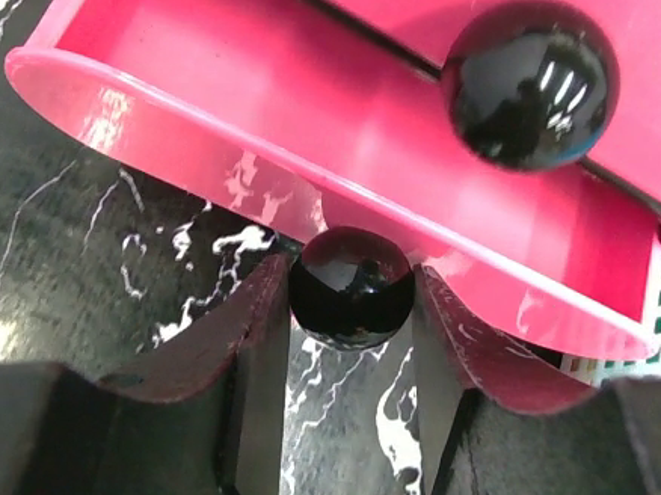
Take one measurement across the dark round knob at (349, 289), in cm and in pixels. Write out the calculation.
True size ≈ 2.7 cm
Opposite edges: (324, 341), (377, 236)
Size in the image = √((377 − 324)² + (341 − 236)²) = 118 px
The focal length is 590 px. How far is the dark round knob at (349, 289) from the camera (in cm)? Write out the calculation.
Depth = focal length × true size / size in the image = 590 × 2.7 / 118 = 13.5 cm
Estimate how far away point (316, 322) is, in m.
0.13
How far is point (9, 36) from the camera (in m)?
0.21
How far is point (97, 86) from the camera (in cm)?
12.7
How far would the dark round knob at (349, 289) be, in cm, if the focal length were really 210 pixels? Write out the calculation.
Depth = focal length × true size / size in the image = 210 × 2.7 / 118 = 4.8 cm
